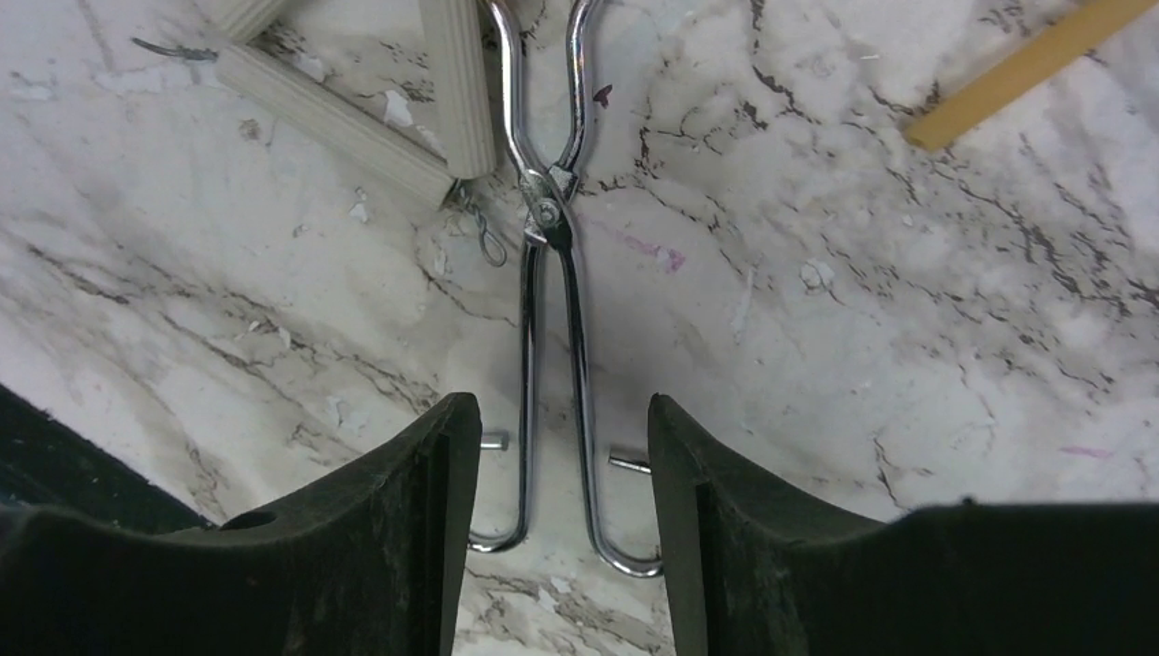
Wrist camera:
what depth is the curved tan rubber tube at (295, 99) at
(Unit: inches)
Depth: 5.0 inches.
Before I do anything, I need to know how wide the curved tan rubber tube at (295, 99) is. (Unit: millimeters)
I'd put it at 10 millimeters.
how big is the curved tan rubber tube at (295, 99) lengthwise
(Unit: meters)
That's around 0.056 meters.
